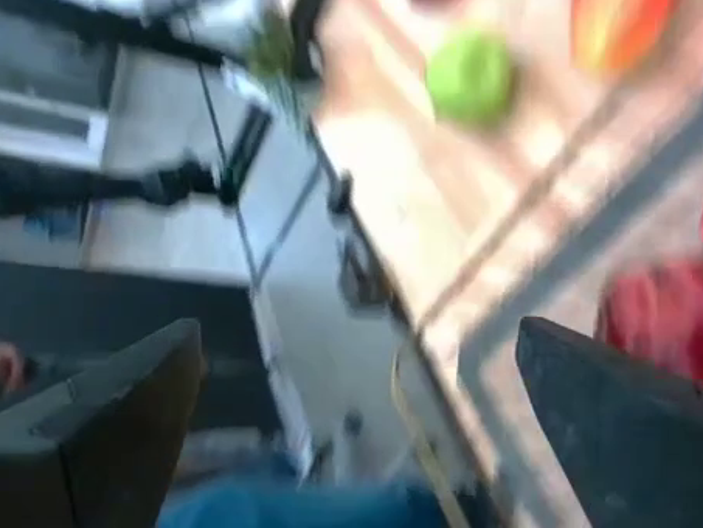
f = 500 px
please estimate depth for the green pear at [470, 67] roughly 38.7 cm
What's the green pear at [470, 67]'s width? roughly 6.7 cm
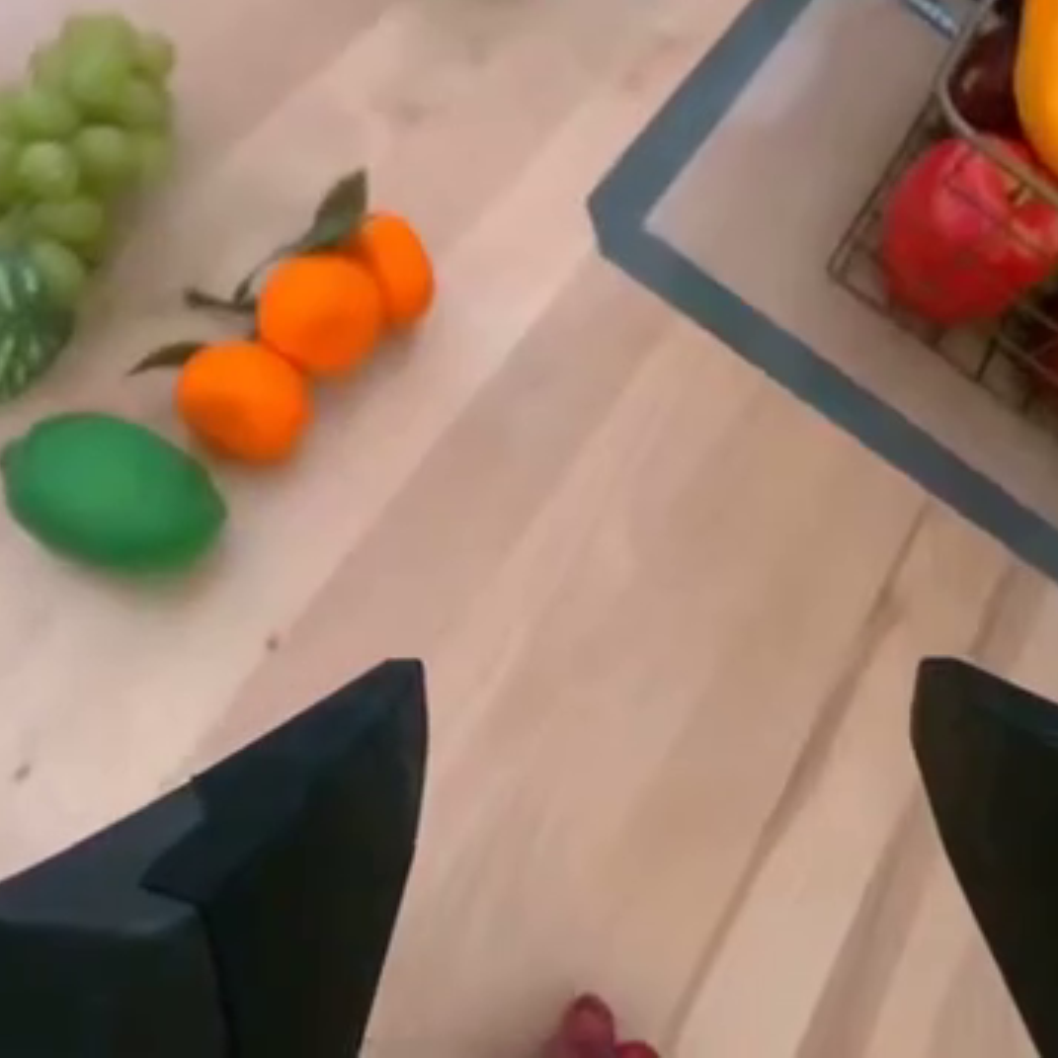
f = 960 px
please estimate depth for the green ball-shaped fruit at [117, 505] roughly 29.0 cm
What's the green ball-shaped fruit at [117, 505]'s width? roughly 4.5 cm
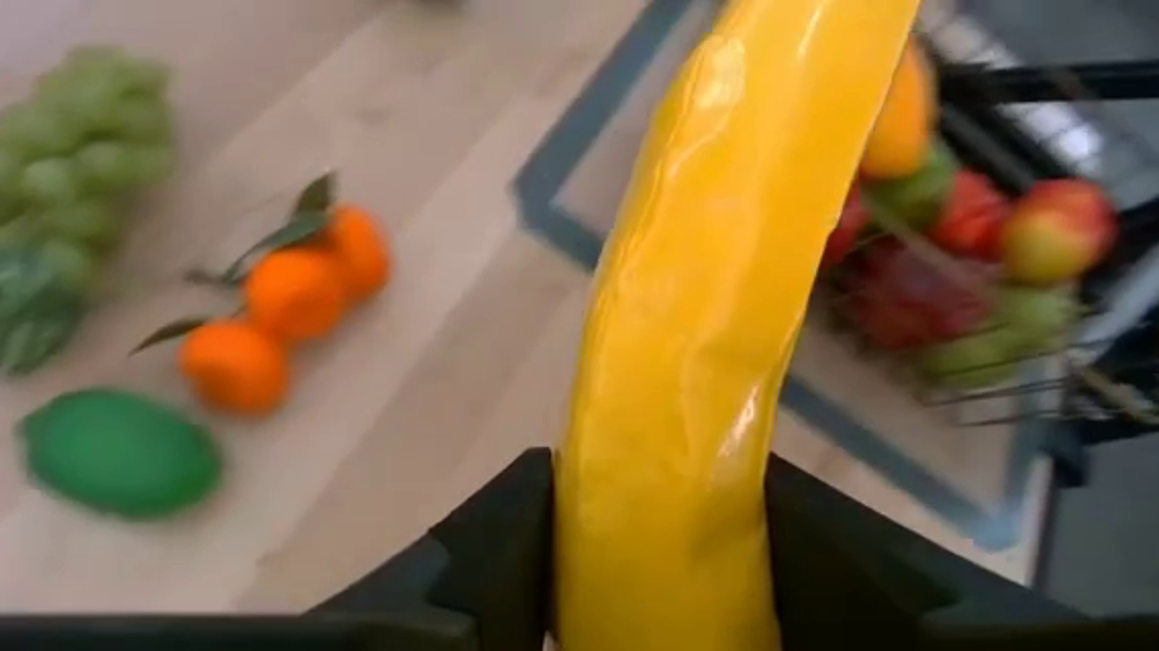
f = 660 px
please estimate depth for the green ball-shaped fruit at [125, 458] roughly 23.9 cm
